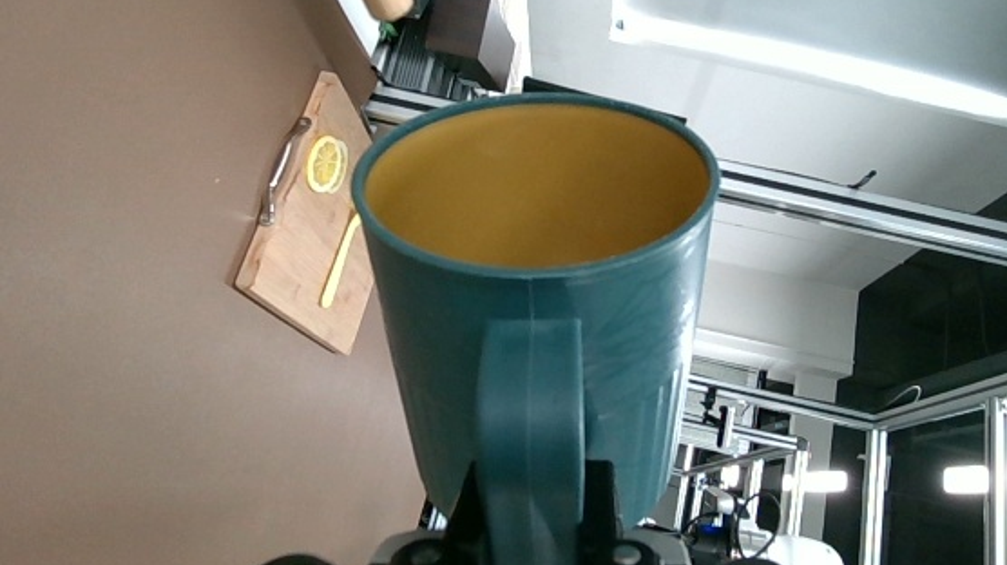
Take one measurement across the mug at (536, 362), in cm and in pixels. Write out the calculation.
True size ~ 6.6 cm
Endpoints: (400, 395), (695, 325)
Size in pixels = sqrt((695 - 400)**2 + (395 - 325)**2) = 303 px
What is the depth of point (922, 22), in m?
2.883
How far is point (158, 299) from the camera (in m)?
0.532
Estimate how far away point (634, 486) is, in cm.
16.4
